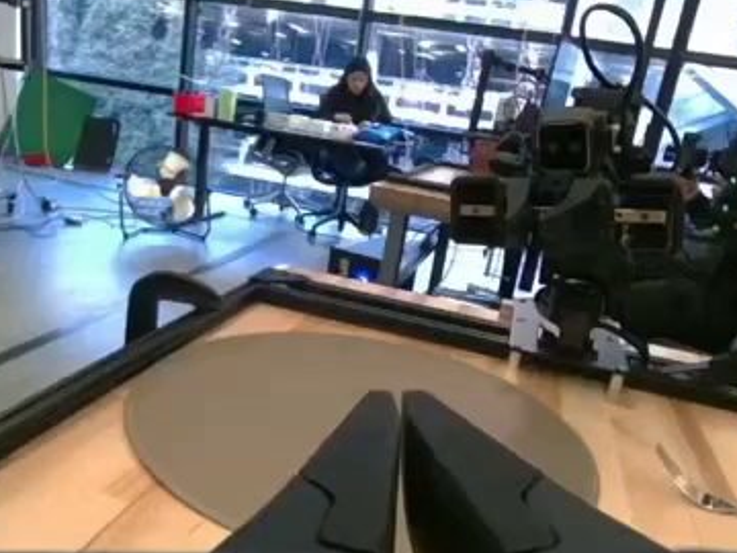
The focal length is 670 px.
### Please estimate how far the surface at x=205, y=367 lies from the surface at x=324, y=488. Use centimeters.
about 53.6 centimetres

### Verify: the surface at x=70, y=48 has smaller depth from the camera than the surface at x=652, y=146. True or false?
false

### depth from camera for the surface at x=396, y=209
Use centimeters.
about 208.1 centimetres

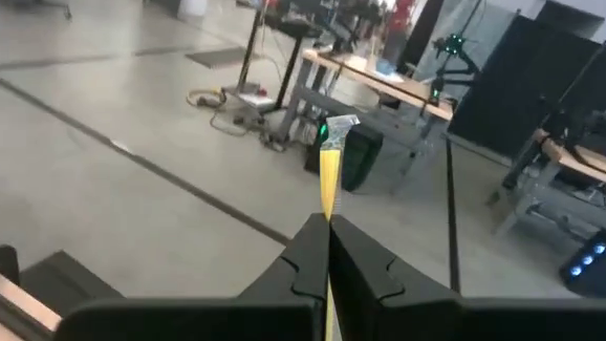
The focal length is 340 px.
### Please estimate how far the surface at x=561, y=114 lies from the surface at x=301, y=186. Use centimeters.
about 250.9 centimetres

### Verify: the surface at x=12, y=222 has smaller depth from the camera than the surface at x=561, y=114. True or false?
true

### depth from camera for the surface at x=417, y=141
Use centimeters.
about 278.1 centimetres

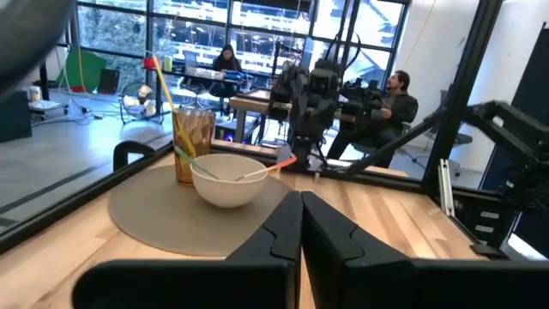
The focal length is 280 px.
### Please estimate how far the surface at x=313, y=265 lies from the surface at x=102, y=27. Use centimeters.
about 550.4 centimetres

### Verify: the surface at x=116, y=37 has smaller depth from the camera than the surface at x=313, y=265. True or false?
false

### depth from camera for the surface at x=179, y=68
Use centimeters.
about 423.0 centimetres

